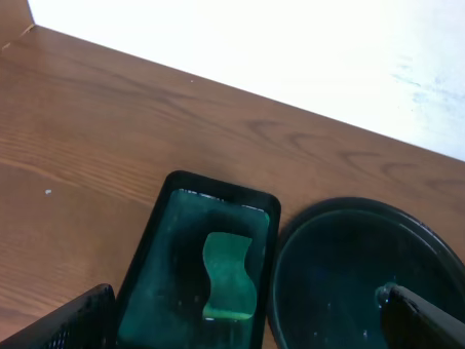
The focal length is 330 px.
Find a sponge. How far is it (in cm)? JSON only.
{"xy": [231, 304], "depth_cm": 43.1}
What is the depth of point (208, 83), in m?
0.714
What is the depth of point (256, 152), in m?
0.631
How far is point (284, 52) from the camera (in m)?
0.634
